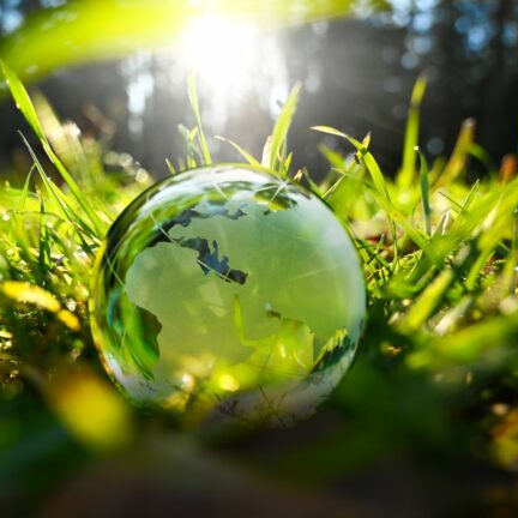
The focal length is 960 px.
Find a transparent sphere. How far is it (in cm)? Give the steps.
Location: (227, 297)
Edges: (95, 276), (363, 319)
Span in pixels = √((363 - 95)² + (319 - 276)²) = 271 px
Real span ≈ 5.6 cm
Distance = focal length · real span / span in pixels = 960 · 5.6 / 271 = 19.8 cm
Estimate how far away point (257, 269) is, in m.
0.198
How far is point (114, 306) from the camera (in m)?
0.203
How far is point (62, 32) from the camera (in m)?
0.200
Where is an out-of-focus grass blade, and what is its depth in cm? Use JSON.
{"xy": [40, 133], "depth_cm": 24.1}
